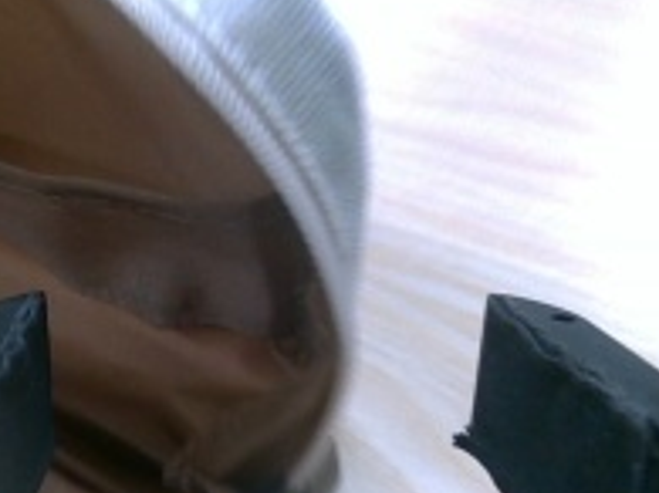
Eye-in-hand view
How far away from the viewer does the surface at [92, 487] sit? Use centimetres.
14.2 centimetres

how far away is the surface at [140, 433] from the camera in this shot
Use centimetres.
15.3 centimetres

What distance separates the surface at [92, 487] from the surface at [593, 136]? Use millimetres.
172 millimetres

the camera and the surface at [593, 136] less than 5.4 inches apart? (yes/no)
no

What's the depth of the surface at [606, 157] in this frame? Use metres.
0.227 metres

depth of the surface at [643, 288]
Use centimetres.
19.7 centimetres

